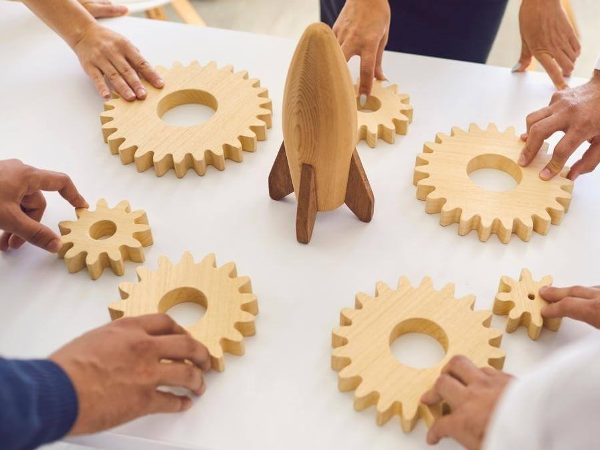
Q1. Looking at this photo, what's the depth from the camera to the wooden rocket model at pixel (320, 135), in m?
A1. Around 1.238 meters.

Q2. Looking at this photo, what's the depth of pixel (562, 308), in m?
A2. Around 1.207 meters.

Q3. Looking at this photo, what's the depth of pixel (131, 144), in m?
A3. Around 1.384 meters.

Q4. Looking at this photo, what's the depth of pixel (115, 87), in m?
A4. Around 1.467 meters.

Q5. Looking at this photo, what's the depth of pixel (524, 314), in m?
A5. Around 1.220 meters.

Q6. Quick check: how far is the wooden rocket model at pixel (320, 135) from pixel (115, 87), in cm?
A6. Around 39.0 centimeters.

